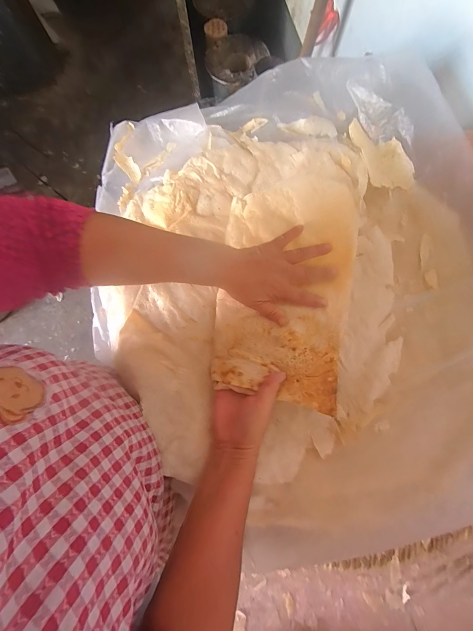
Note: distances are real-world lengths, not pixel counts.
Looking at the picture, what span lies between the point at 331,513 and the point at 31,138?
2081mm

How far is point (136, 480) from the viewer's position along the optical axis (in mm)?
263

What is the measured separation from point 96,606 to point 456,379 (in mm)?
459

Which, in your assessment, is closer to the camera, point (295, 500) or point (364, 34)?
point (295, 500)

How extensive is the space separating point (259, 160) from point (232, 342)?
0.313 m

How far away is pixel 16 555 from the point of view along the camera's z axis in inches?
6.20

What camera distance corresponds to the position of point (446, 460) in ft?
1.185

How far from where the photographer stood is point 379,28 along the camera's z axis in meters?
0.617

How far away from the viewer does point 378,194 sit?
18.21 inches

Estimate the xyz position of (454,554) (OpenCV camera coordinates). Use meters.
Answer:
(0.330, 0.360, 0.420)

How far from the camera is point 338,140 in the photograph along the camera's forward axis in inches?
18.84

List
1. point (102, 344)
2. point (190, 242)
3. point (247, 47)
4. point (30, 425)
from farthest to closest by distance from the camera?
1. point (247, 47)
2. point (102, 344)
3. point (190, 242)
4. point (30, 425)

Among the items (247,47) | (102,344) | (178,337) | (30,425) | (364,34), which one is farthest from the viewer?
(247,47)

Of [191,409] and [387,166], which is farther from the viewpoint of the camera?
[387,166]

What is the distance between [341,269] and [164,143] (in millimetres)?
450

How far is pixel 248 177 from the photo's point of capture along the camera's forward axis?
469mm

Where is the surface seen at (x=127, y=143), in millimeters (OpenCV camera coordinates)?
(-230, -364, 586)

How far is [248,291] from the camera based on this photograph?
1.154ft

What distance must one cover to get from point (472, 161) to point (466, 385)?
13.61 inches

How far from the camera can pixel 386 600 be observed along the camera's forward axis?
41.4cm

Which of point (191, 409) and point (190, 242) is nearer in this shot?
point (190, 242)

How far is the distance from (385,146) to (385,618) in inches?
28.74

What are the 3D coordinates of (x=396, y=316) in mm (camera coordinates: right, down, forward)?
(252, 1, 432)
